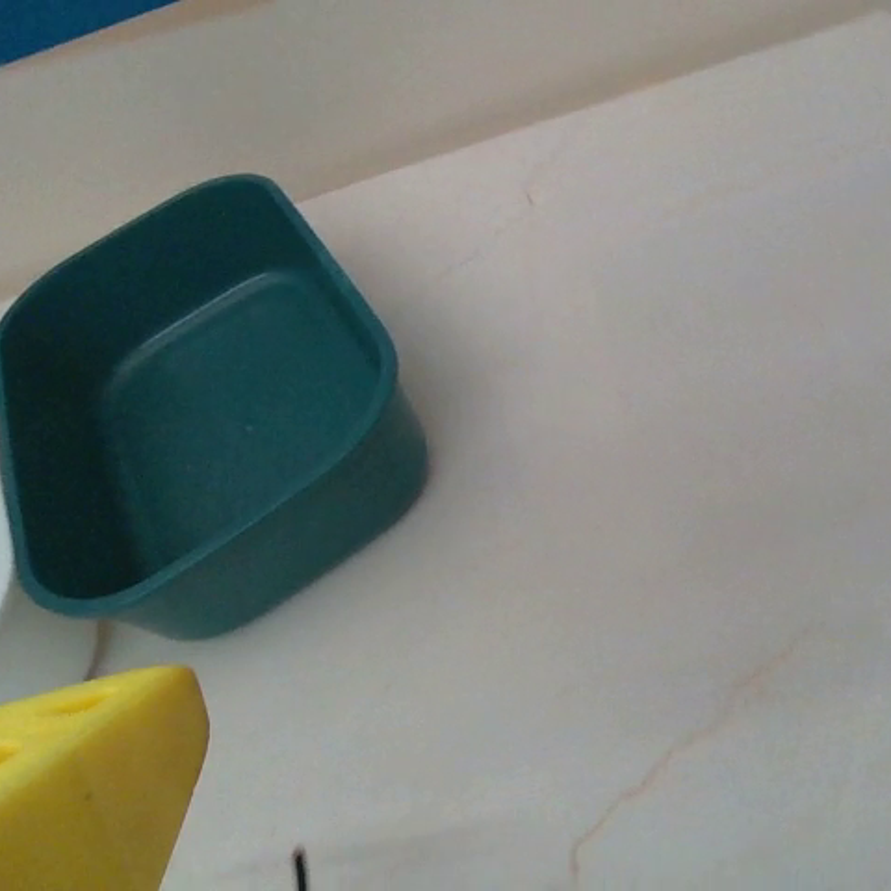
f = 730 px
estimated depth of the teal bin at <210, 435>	37.5 centimetres
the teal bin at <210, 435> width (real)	16.2 centimetres
